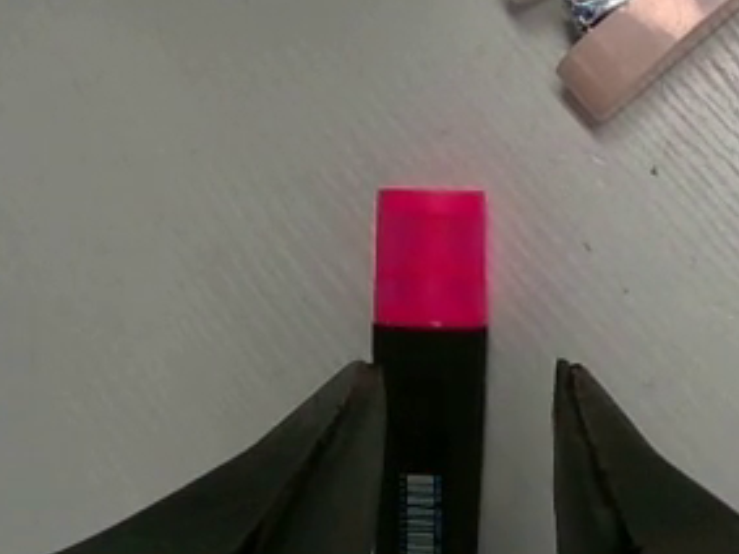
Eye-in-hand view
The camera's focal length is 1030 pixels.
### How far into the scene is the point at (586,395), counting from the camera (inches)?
Looks like 5.3 inches.

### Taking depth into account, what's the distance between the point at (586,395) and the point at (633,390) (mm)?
Just about 112 millimetres.

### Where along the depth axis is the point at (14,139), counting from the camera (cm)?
Estimated at 28.3 centimetres.

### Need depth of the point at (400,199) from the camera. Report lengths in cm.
Estimated at 24.0 centimetres.

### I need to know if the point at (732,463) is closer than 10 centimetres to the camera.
no

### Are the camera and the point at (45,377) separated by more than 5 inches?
yes

